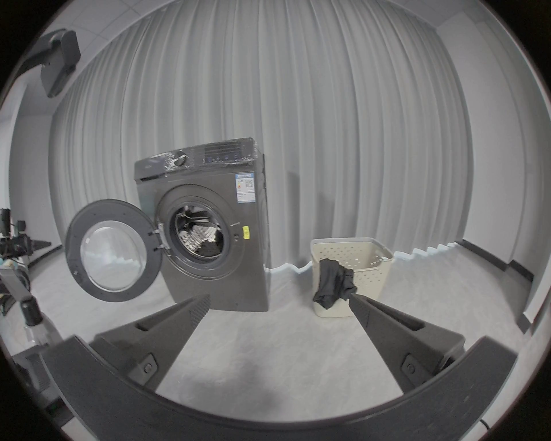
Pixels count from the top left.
Does the point at (145, 280) sit beyond the 26 cm mark from the camera? Write 1 for yes and 0 for no.
Answer:
1
Estimate depth: the point at (231, 257). Measure in centimeters. Digits only.
Answer:
64.6
Camera distance of the point at (389, 214) in centimeters? Digits only.
Answer:
98.2
Which one's nearer, the point at (310, 174) or the point at (193, 259)?
Answer:
point at (193, 259)
